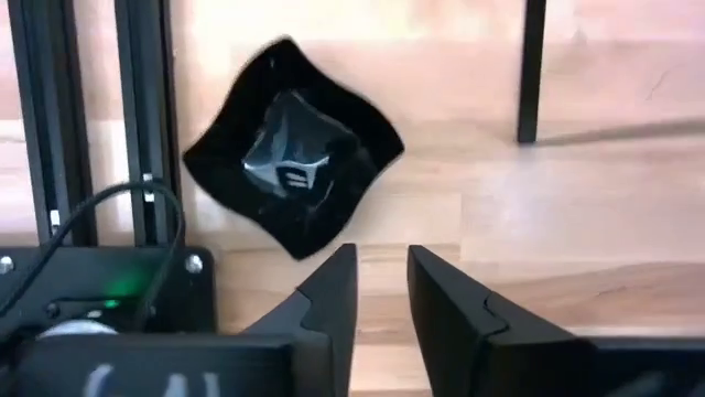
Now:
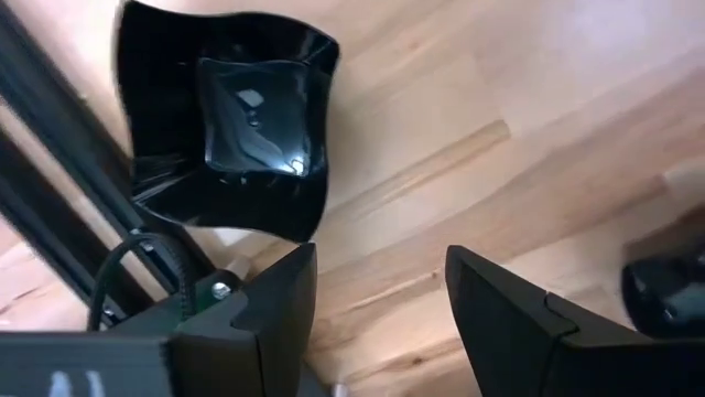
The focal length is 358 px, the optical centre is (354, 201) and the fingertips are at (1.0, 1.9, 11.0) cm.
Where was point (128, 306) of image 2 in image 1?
[83, 235]
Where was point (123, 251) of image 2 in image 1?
[122, 189]
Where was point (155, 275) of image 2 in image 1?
[135, 223]
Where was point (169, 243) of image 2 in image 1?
[175, 203]
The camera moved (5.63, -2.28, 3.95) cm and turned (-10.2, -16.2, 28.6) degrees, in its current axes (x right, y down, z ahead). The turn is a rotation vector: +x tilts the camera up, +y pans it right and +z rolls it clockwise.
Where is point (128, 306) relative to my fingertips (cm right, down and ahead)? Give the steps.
In image 1: (83, 235)
Lens distortion: small
With the camera's turn undone = (83, 235) rotated by (10.2, 16.2, -28.6) degrees = (244, 256)
Shift in x = 244 - 128 = 116 px
Pixels from centre = 244 - 354 = -110 px
Depth = (focal length * move right - pixels from centre * move ahead) / shift = (358 * 5.63 - (-110) * 3.95) / 116 = (2015.54 - (-434.5)) / 116 = 2450.04 / 116 = 21.1 cm
Right of the camera ~ -13.5 cm
Down from the camera ~ 6.2 cm
From the fingertips = (right, down, depth) - fingertips = (-13.5, 6.2, 21.1) - (1.0, 1.9, 11.0) = (-14.5, 4.3, 10.1) cm
Between the fingers? no
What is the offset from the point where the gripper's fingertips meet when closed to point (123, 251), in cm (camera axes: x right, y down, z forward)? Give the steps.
In image 1: (122, 189)
Lens distortion: small
With the camera's turn undone = (122, 189) rotated by (10.2, 16.2, -28.6) degrees = (248, 208)
Shift in x = 248 - 123 = 125 px
Pixels from centre = 248 - 354 = -106 px
Depth = (focal length * move right - pixels from centre * move ahead) / shift = (358 * 5.63 - (-106) * 3.95) / 125 = (2015.54 - (-418.7)) / 125 = 2434.24 / 125 = 19.5 cm
Right of the camera = (x - centre x) * depth / focal length = (123 - 354) * 19.5 / 358 = -12.6 cm
Down from the camera = (y - centre y) * depth / focal length = (251 - 201) * 19.5 / 358 = 2.7 cm
From the fingertips = (right, down, depth) - fingertips = (-12.6, 2.7, 19.5) - (1.0, 1.9, 11.0) = (-13.6, 0.8, 8.5) cm
Between the fingers? no
